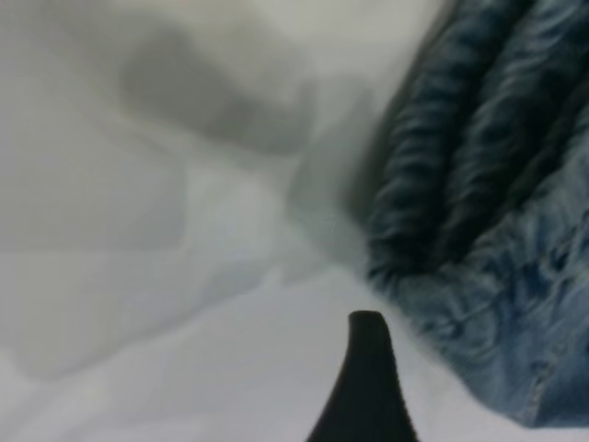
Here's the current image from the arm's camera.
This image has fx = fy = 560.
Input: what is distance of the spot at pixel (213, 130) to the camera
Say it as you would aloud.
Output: Twelve centimetres
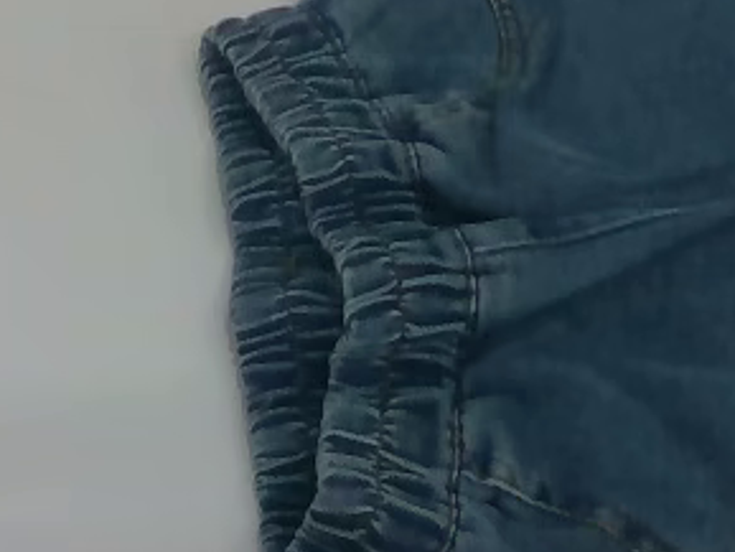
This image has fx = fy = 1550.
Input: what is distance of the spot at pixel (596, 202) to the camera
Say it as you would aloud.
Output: Fifty-two centimetres
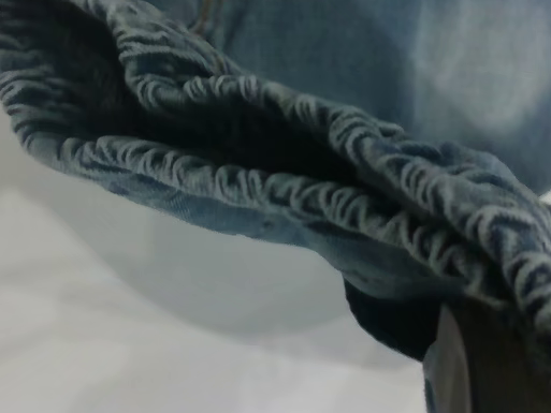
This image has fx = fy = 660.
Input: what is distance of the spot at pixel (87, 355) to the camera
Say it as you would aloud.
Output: Twenty-eight centimetres
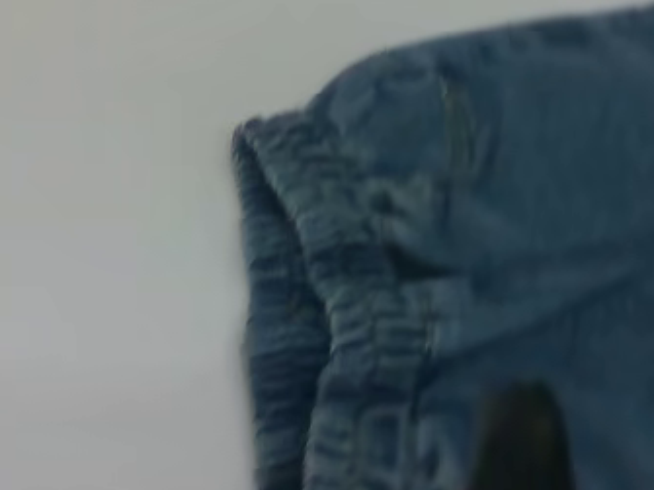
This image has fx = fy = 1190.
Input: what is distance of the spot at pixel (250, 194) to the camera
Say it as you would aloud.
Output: Fifty-five centimetres
